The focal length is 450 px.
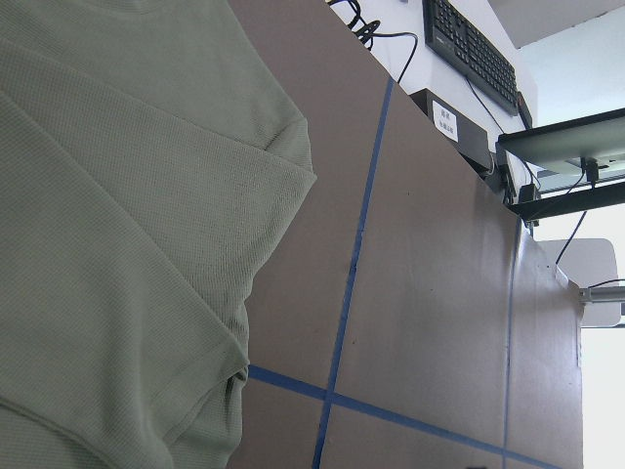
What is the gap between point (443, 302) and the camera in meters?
0.601

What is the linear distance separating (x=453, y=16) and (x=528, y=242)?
50.6 cm

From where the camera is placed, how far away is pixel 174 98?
0.344 m

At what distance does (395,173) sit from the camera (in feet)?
1.841

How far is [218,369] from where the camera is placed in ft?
1.059

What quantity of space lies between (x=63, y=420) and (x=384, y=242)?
360mm

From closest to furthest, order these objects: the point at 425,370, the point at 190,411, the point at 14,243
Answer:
the point at 14,243 → the point at 190,411 → the point at 425,370

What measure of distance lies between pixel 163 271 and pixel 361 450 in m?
0.273

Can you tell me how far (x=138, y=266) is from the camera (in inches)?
11.71

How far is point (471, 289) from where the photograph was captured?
66.7cm

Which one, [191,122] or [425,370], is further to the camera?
[425,370]

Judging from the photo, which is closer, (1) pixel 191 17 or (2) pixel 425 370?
(1) pixel 191 17

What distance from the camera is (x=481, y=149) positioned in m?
0.856

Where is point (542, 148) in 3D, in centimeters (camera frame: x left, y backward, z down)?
(-37.4, -74.0, -14.5)

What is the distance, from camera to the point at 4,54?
0.862ft

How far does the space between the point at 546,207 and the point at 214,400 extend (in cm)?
79.9

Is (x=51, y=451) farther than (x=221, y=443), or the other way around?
(x=221, y=443)

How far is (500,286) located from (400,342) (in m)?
0.312

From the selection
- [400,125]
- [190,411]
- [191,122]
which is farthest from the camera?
[400,125]

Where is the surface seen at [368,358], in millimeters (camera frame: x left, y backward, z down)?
(-58, -470, 125)

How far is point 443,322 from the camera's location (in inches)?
23.35

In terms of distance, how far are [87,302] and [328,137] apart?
290 mm

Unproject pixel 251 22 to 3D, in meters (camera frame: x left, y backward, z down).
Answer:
(0.056, -0.416, -0.196)
